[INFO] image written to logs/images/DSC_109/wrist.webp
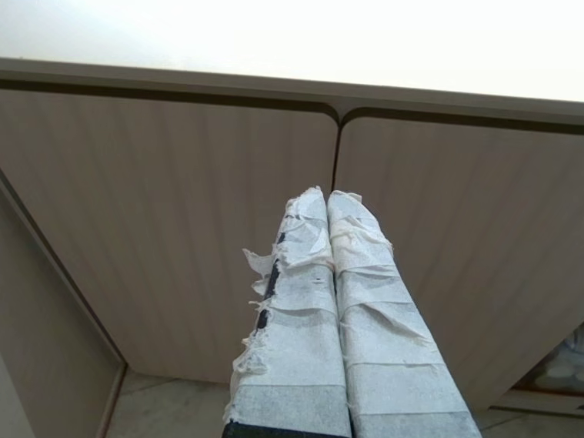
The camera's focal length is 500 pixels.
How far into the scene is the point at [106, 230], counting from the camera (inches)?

28.5 in.

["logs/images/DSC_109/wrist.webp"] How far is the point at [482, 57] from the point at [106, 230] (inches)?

21.1 in.

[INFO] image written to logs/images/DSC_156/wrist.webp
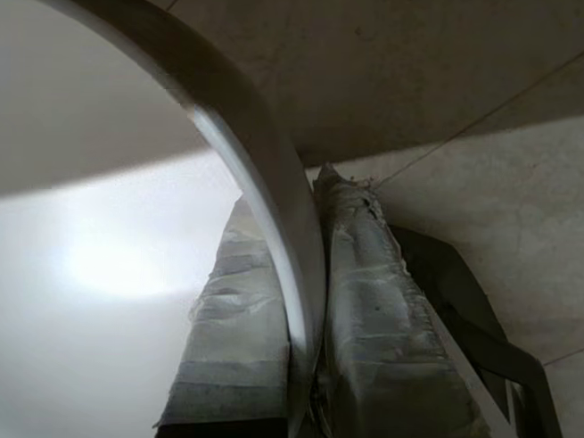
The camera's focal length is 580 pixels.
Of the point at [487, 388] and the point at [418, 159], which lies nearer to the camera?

The point at [487, 388].

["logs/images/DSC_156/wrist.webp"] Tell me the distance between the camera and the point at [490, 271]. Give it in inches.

30.0 in.

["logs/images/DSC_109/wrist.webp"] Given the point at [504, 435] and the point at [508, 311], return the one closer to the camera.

The point at [508, 311].

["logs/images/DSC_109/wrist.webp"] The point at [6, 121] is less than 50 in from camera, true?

Yes.

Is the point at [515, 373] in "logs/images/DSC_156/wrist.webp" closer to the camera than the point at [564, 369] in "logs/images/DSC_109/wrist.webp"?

Yes.

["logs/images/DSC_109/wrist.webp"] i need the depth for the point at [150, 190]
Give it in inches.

25.0 in.

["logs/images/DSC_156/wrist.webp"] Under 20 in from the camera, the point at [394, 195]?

No.

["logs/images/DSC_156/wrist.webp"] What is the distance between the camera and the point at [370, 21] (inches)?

25.9 in.

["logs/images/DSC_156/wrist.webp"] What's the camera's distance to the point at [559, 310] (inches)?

30.1 in.

